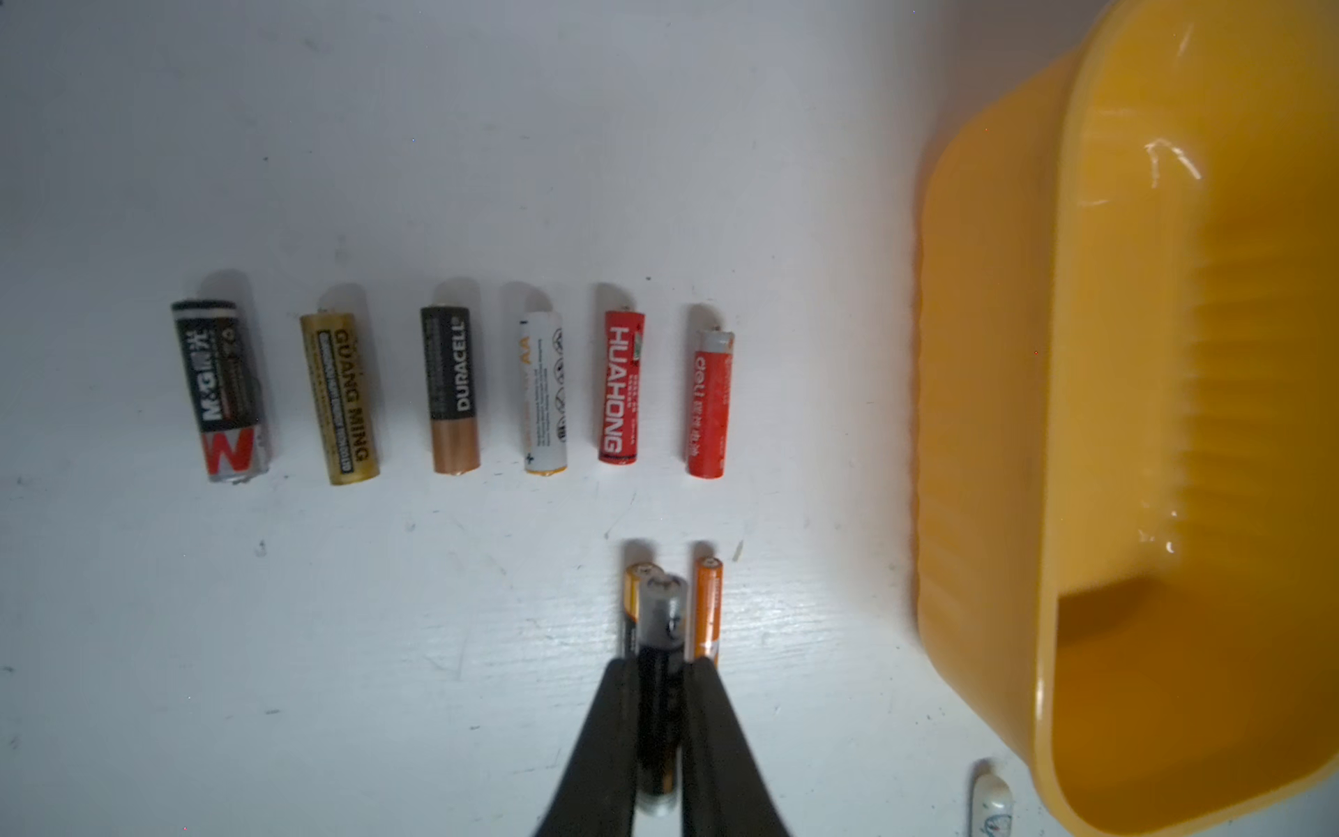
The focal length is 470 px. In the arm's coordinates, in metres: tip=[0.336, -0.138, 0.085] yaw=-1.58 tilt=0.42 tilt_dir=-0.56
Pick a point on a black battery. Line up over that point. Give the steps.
Black battery: at (657, 622)
Going straight down, the gripper lands at: (664, 676)
Error right in the image ≈ -0.003 m
Error up in the image ≈ 0.014 m
Image right, in the arm's axes = (cos(yaw), sin(yaw)) = (cos(-1.58), sin(-1.58)) = (-0.009, -1.000)
Image up, in the arm's axes = (-sin(yaw), cos(yaw)) = (1.000, -0.009)
Move = error right × image right + error up × image up = -0.003 × (-0.009, -1.000) + 0.014 × (1.000, -0.009) = (0.014, 0.003) m
New position = tip + move = (0.336, -0.138) + (0.014, 0.003) = (0.350, -0.135) m
Distance to move = √(0.014² + 0.003²) = 0.014 m
Lined up already (within 0.02 m)? 0.014 < 0.02, so yes
